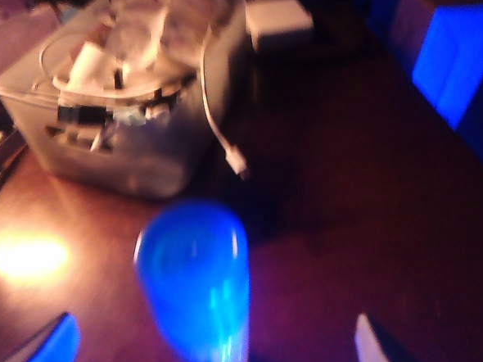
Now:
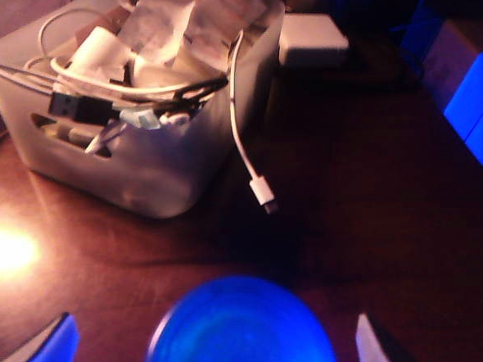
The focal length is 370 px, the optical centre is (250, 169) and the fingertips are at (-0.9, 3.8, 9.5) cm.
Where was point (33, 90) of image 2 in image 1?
[43, 107]
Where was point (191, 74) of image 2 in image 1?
[171, 73]
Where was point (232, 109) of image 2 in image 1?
[204, 97]
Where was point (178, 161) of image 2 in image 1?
[167, 148]
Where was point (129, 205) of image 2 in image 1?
[135, 191]
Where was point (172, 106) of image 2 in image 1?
[153, 104]
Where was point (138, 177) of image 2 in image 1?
[138, 166]
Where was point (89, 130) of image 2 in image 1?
[91, 133]
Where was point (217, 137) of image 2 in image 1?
[198, 123]
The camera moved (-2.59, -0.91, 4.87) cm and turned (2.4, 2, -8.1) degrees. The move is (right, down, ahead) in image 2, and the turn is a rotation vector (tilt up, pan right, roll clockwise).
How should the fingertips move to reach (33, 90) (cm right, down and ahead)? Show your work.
Same point in image 1: (43, 107)
Lens distortion: small
Corrected for the turn = (43, 107) rotated by (-2.4, -2, 8.1) degrees = (37, 92)
Shift in x = 37 − 33 = 4 px, too small to triangulate
Estimated depth ≈ 20.8 cm
Right of the camera = (x − centre x) × depth ÷ focal length = (33 − 250) × 20.8 ÷ 370 = -12.2 cm
Down from the camera = (y − centre y) × depth ÷ focal length = (90 − 169) × 20.8 ÷ 370 = -4.4 cm
Offset = (right, down, depth) − fingertips = (-12.2, -4.4, 20.8) − (-0.9, 3.8, 9.5) = (-11.3, -8.2, 11.3) cm
Between the fingers? no
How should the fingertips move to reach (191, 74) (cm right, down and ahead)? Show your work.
Same point in image 1: (171, 73)
Lens distortion: small
Corrected for the turn = (171, 73) rotated by (-2.4, -2, 8.1) degrees = (172, 78)
Shift in x = 172 − 191 = -19 px
Pixels from centre = 172 − 250 = -78 px
Depth = (focal length × move right − pixels from centre × move ahead) ÷ shift = (370 × (-2.59) − (-78) × 4.87) ÷ (-19) = (-958.3 − (-379.86)) ÷ (-19) = -578.44 ÷ (-19) = 30.4 cm
Right of the camera = (x − centre x) × depth ÷ focal length = (191 − 250) × 30.4 ÷ 370 = -4.8 cm
Down from the camera = (y − centre y) × depth ÷ focal length = (74 − 169) × 30.4 ÷ 370 = -7.8 cm
Offset = (right, down, depth) − fingertips = (-4.8, -7.8, 30.4) − (-0.9, 3.8, 9.5) = (-3.9, -11.6, 20.9) cm
Between the fingers? no
